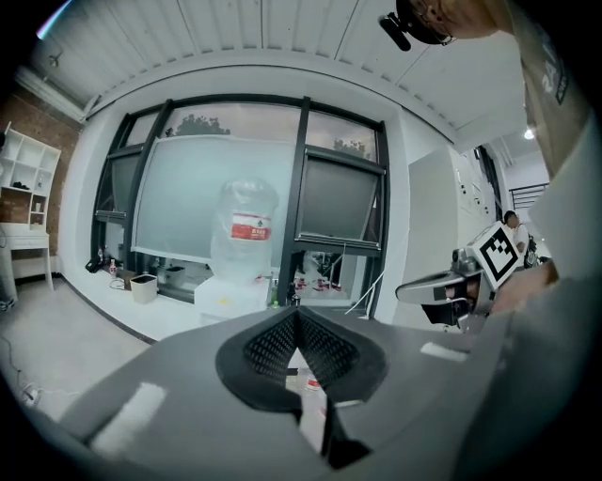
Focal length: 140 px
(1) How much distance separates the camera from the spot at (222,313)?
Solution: About 49cm.
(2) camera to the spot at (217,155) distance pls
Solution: About 112cm.
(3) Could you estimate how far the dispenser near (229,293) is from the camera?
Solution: About 51cm.
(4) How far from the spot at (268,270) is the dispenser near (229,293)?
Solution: About 21cm.
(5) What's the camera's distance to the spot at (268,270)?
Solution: About 66cm.
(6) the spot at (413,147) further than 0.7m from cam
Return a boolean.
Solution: True
